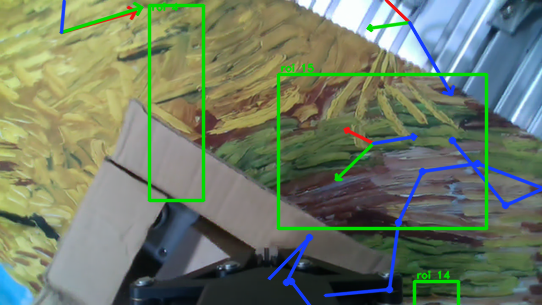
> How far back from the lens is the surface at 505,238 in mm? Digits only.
400
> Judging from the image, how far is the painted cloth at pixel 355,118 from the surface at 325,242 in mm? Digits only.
188
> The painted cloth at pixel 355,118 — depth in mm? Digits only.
408
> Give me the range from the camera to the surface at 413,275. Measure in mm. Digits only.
407
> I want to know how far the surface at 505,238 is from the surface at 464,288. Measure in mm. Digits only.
66
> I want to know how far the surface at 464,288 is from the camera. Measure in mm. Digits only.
404
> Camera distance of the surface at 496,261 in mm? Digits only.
401
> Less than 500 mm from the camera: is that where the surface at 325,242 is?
Yes
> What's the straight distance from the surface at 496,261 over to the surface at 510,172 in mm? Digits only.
95
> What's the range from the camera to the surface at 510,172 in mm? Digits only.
398
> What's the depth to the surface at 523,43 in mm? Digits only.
397
